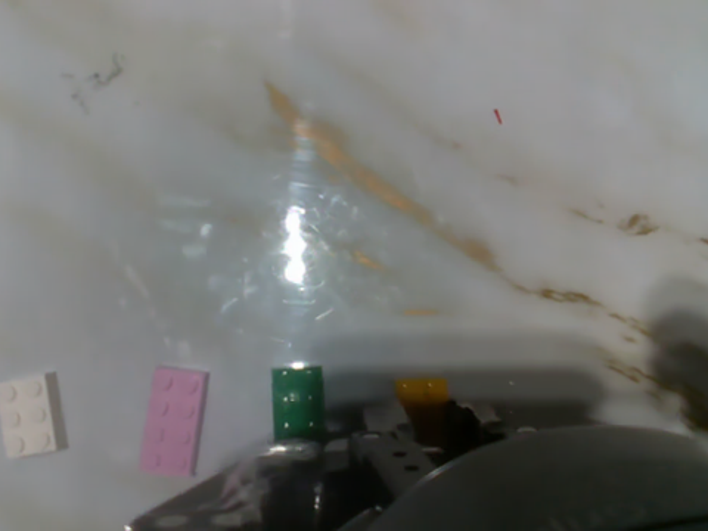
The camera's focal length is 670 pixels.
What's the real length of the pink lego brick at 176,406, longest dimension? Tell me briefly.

Maybe 3.3cm.

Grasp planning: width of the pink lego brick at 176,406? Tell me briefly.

1.6cm wide.

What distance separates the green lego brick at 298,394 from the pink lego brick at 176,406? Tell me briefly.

Close to 3.8cm.

